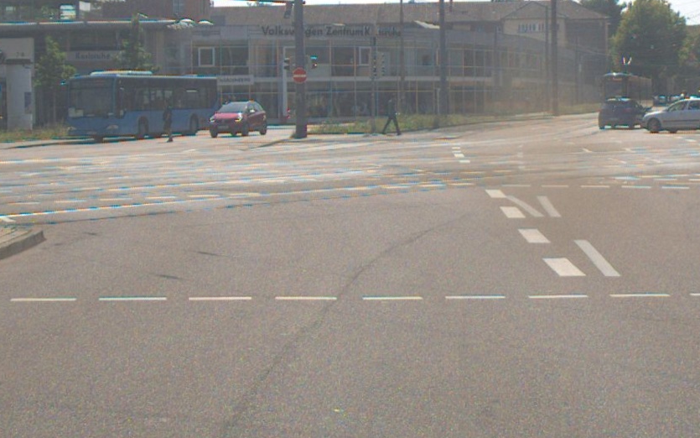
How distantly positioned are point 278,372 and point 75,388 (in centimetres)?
116

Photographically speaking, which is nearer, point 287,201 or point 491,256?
point 491,256

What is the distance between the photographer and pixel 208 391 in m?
7.36

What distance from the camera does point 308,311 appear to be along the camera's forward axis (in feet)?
33.7

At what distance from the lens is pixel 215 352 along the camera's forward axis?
28.0 ft

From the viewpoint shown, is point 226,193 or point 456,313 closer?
point 456,313

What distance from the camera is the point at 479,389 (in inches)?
294

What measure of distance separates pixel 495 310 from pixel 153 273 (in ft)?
12.1

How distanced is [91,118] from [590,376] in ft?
181

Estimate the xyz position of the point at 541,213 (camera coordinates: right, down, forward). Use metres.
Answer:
(2.65, -0.07, 18.75)

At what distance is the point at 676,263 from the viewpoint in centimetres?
1341

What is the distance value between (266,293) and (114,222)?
646 cm

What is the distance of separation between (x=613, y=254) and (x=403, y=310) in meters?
4.34

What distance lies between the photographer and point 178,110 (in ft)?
219

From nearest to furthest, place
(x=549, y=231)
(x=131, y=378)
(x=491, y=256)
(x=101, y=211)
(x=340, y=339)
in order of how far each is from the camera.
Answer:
(x=131, y=378)
(x=340, y=339)
(x=491, y=256)
(x=549, y=231)
(x=101, y=211)

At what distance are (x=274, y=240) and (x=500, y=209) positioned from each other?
4.82 meters

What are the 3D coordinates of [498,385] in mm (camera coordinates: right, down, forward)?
(820, 874, 7561)

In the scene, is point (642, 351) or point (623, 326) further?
point (623, 326)

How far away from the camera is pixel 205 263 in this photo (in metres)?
13.5

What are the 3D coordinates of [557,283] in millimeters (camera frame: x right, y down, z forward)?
(1842, 544, 12042)

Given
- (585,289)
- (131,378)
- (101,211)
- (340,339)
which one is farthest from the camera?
(101,211)

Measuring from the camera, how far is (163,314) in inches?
403

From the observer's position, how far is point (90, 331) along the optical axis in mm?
9419
